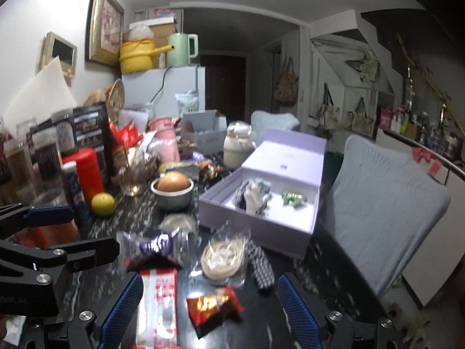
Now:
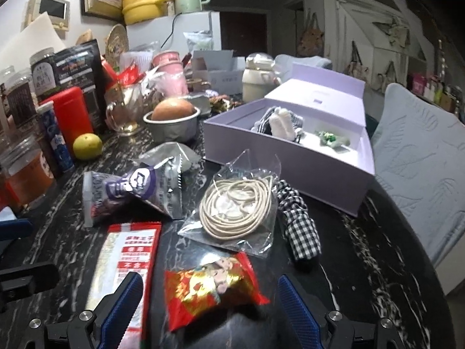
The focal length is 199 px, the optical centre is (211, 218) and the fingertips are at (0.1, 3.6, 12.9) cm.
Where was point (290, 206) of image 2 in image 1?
[255, 257]
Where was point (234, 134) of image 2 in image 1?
[220, 209]
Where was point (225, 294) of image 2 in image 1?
[222, 307]
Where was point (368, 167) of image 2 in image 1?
[311, 228]
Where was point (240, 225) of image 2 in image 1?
[226, 271]
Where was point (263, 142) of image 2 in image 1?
[239, 215]
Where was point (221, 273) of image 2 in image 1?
[219, 296]
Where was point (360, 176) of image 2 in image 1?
[304, 235]
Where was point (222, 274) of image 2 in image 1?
[219, 296]
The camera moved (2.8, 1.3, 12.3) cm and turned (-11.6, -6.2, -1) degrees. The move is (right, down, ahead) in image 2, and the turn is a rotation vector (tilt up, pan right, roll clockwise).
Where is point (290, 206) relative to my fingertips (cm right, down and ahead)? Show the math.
Match in image 1: (255, 257)
Lens distortion: too large to triangulate
Estimated depth: about 16.9 cm
Right of the camera: about 7.2 cm
Down from the camera: about -1.1 cm
Offset = (right, down, depth) - fingertips = (7.2, -1.1, 16.9) - (0.1, 3.6, 12.9) = (7.1, -4.7, 4.0) cm
Between the fingers? no
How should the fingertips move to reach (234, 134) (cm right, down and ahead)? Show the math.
Match in image 1: (220, 209)
Lens distortion: too large to triangulate
Estimated depth: about 22.5 cm
Right of the camera: about 2.9 cm
Down from the camera: about -10.2 cm
Offset = (right, down, depth) - fingertips = (2.9, -10.2, 22.5) - (0.1, 3.6, 12.9) = (2.8, -13.8, 9.6) cm
Between the fingers? no
